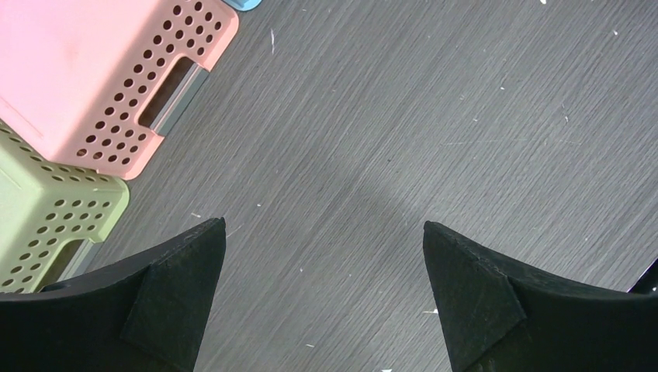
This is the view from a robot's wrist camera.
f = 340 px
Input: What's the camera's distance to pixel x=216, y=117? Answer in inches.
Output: It's about 13.1 in away.
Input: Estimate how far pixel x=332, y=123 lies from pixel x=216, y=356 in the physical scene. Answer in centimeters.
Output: ~24.9 cm
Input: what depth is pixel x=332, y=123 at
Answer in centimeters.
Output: The camera is 31.0 cm from pixel x=332, y=123.
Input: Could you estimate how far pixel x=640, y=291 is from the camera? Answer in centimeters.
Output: Maybe 25.9 cm.
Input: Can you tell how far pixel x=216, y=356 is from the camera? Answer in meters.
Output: 0.322 m, roughly.
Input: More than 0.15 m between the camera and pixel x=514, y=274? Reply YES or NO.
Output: NO
